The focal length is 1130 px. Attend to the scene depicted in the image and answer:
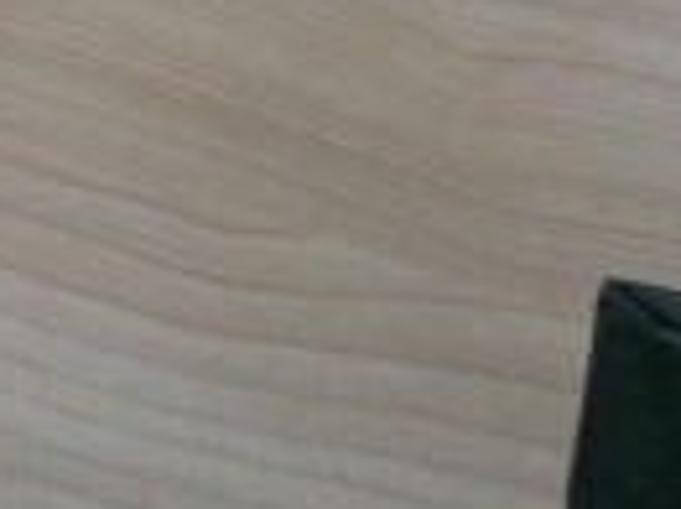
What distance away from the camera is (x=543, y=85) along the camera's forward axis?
0.200 meters

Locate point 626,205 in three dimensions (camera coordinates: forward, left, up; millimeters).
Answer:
(188, -42, 7)

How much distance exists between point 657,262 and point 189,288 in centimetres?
6.9

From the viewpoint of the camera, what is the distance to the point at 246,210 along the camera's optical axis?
174 mm

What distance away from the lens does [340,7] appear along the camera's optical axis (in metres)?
0.204

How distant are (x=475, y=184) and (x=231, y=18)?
0.051 metres

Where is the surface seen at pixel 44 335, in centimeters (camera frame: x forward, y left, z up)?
(15.5, 4.2, -1.1)

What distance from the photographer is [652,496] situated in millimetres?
94

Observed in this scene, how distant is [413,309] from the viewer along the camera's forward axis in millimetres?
169

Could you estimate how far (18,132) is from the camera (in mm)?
175

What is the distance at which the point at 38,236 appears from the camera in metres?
0.165

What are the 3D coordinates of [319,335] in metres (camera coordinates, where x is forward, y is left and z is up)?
(0.164, 0.004, -0.011)

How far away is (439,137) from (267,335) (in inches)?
1.89

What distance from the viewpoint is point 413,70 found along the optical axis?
0.197 meters

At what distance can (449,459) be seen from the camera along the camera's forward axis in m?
0.156

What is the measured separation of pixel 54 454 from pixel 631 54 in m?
0.121
